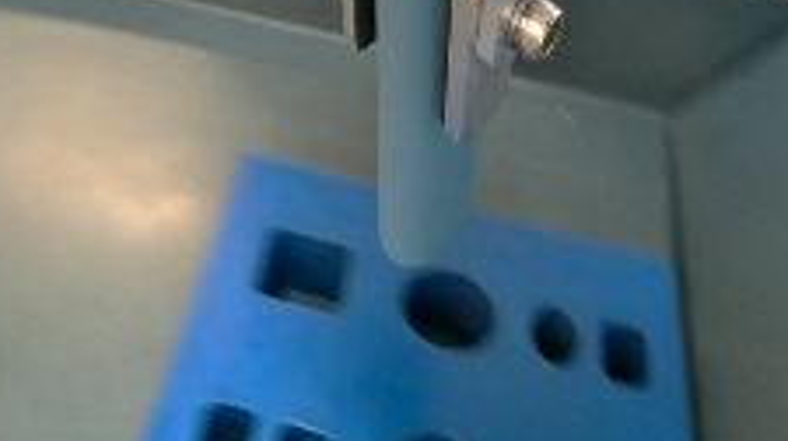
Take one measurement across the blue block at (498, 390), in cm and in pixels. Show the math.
Physical size: about 23.2 cm
Opposite edges: (166, 390), (684, 390)
Apparent size = 684 - 166 = 518 px
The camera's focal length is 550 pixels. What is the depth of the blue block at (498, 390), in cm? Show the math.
Distance from the camera = focal length * physical size / apparent size = 550 * 23.2 / 518 = 24.6 cm
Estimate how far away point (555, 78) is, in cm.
39.3
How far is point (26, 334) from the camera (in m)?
0.295
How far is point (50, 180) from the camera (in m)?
0.340
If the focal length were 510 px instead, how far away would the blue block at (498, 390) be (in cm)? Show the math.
Distance from the camera = focal length * physical size / apparent size = 510 * 23.2 / 518 = 22.8 cm
